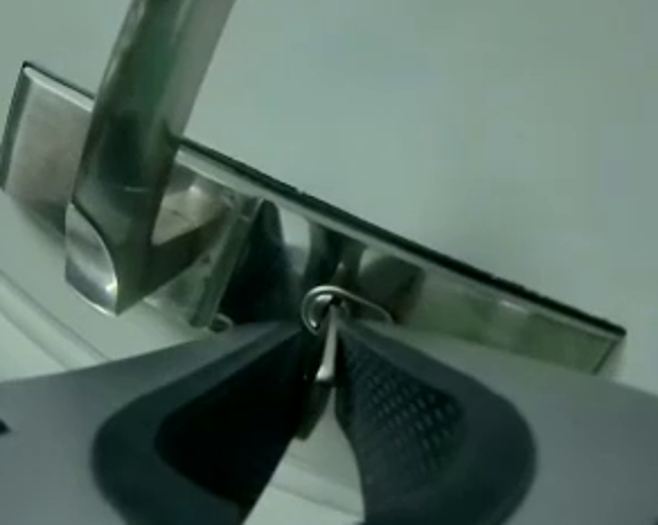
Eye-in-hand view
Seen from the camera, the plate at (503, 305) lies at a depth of 12.7 centimetres.
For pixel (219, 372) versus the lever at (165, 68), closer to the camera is the lever at (165, 68).
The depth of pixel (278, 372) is 10.2 centimetres.
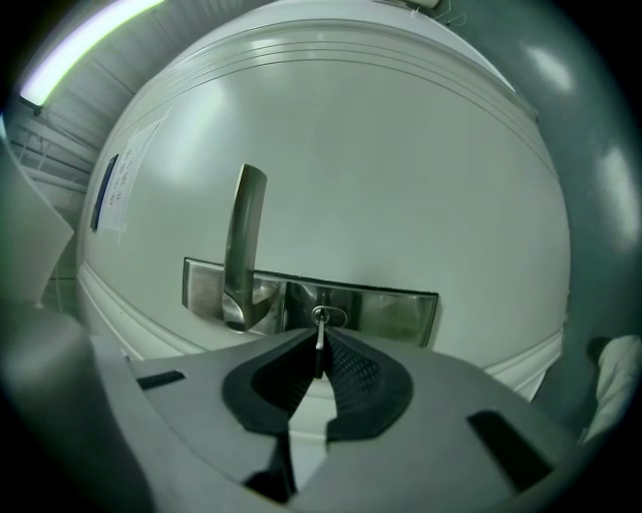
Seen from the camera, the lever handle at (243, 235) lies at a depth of 9.6 centimetres.
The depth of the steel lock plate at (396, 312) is 14.4 centimetres.
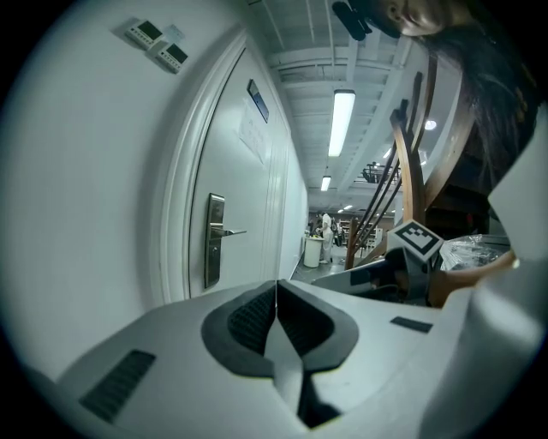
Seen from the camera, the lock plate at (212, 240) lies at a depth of 41.0 centimetres.
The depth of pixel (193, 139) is 29.4 centimetres.
